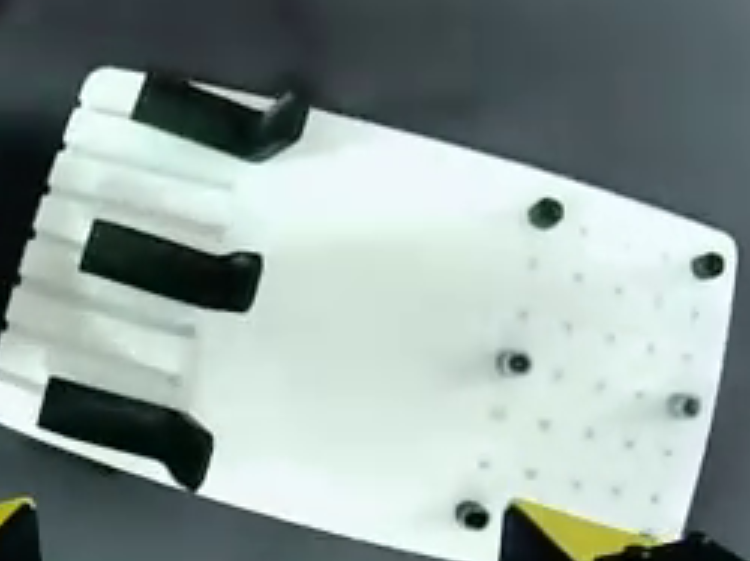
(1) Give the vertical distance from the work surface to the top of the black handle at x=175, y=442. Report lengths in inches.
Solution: 1.8
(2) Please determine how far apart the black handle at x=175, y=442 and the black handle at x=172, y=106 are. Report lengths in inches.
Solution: 4.8
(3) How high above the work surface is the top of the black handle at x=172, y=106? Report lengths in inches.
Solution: 1.7
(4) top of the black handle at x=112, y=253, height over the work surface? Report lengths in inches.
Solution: 1.8
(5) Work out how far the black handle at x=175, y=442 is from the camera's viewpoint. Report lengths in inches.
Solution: 8.2
